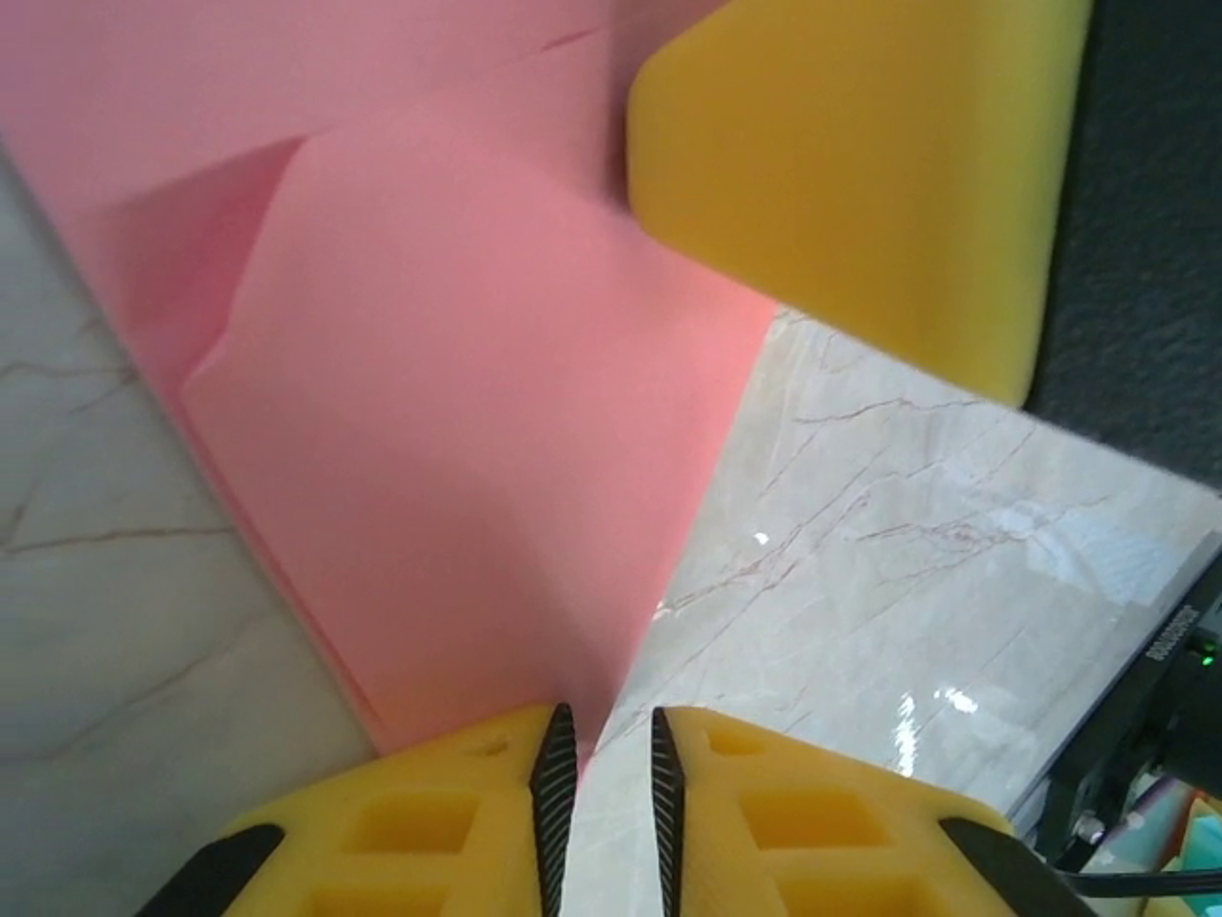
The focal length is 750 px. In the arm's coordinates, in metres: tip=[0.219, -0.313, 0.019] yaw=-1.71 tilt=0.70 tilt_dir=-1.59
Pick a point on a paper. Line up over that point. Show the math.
Paper: pixel (459, 421)
Going straight down, the gripper lands at: (582, 724)
Gap right in the picture ~ -0.014 m
Gap up in the picture ~ 0.044 m
Picture right, in the arm's axes = (cos(yaw), sin(yaw)) = (cos(-1.71), sin(-1.71)) = (-0.139, -0.990)
Picture up, in the arm's axes = (-sin(yaw), cos(yaw)) = (0.990, -0.139)
Move = gap right * picture right + gap up * picture up = -0.014 * (-0.139, -0.990) + 0.044 * (0.990, -0.139) = (0.046, 0.008) m
Target = tip + move = (0.219, -0.313) + (0.046, 0.008) = (0.265, -0.305) m
Length of the move = sqrt(0.046**2 + 0.008**2) = 0.047 m
Already lined up (within 0.02 m)? 0.047 >= 0.02, so no
